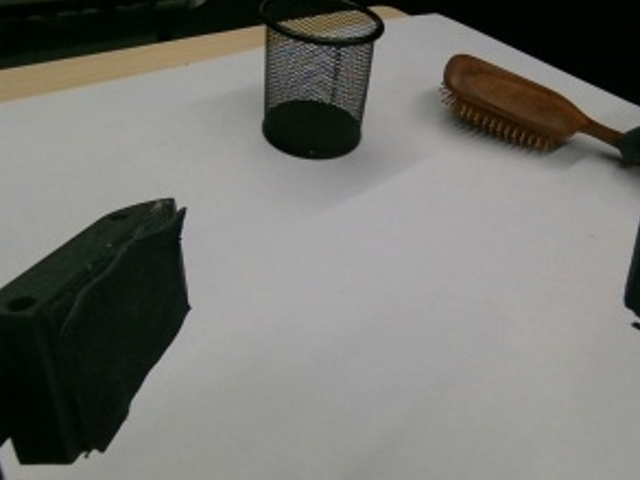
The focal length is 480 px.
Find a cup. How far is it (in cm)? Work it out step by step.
Location: (326, 132)
Endpoints: (265, 76), (370, 76)
Size in pixels = 370 - 265 = 105 px
Actual size ~ 7.7 cm
Distance = focal length * actual size / size in pixels = 480 * 7.7 / 105 = 35.2 cm
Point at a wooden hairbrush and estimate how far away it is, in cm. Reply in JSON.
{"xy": [516, 110], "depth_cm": 41.7}
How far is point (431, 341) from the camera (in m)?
0.267
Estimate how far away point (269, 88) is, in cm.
35.2
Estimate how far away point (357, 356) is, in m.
0.252
